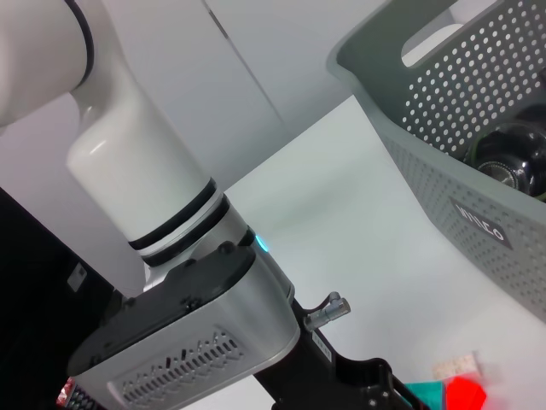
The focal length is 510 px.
Is the grey-green storage bin at x=461, y=128 located more distant from the camera compared to the spot at pixel x=422, y=49? Write 1 for yes and 0 for no. -> 0
Depth reading at the spot at pixel x=447, y=383? -> Around 37.0 centimeters.
Please compute the straight-line distance between the spot at pixel x=531, y=309 and the spot at pixel x=408, y=326. -> Around 9.7 centimeters.
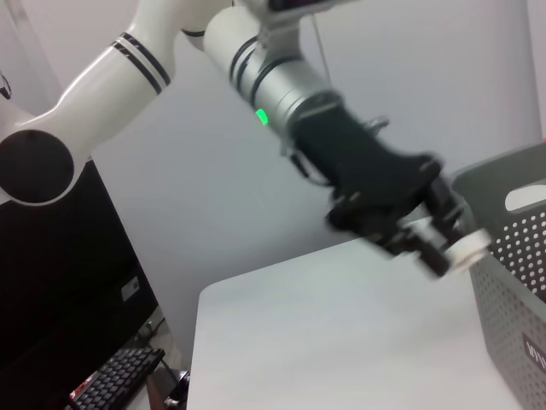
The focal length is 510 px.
Is the spot at pixel x=421, y=47 located more distant from the camera compared to the pale block at x=468, y=248? Write 1 for yes and 0 for no. -> 1
Depth reading at the spot at pixel x=386, y=327? -> Around 62.7 centimeters.
Please compute the straight-line distance between the spot at pixel x=364, y=357 and the pale block at x=468, y=248. -> Around 23.6 centimeters.
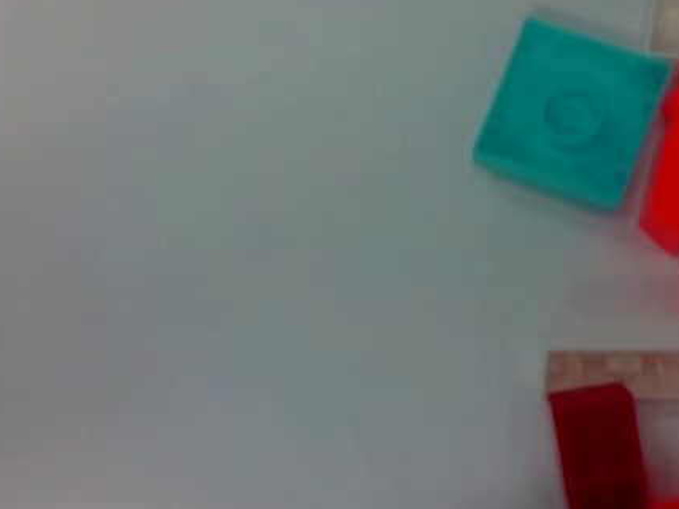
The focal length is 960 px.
Depth reading at the spot at pixel x=443, y=411? -> Around 19.9 centimeters.
Please compute the straight-line distance between the blocks at x=646, y=321 and the spot at pixel x=305, y=333. -> Around 7.0 centimeters.
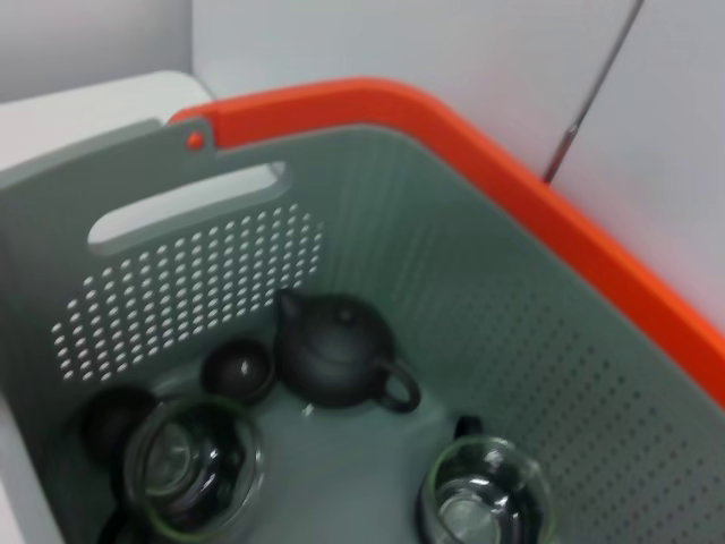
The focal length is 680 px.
Depth reading at the small dark cup at x=239, y=367? -> Around 44.5 centimeters.
Please compute the straight-line distance between the spot at pixel x=85, y=40 and the small dark cup at x=239, y=367. -> Around 38.9 centimeters.
